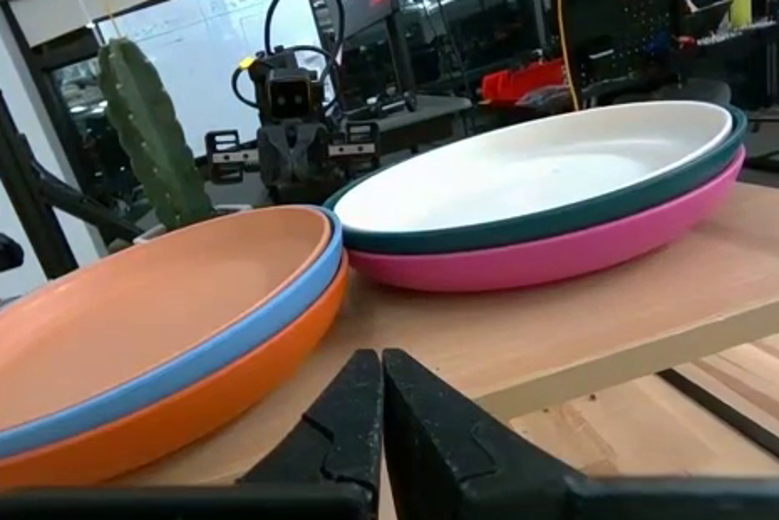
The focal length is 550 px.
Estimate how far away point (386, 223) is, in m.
0.300
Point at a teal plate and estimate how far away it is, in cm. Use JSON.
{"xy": [541, 225], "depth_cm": 19.2}
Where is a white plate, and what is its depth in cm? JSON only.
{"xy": [560, 160], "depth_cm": 32.5}
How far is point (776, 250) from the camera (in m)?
0.196
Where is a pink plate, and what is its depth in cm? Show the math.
Pixel: (545, 260)
Opposite edges: (387, 283), (727, 194)
Apparent span = √((727 − 387)² + (283 − 194)²) = 351 px
Real span ≈ 13.5 cm
Distance = focal length × real span ÷ apparent span = 550 × 13.5 ÷ 351 = 21.2 cm
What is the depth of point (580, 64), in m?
2.252
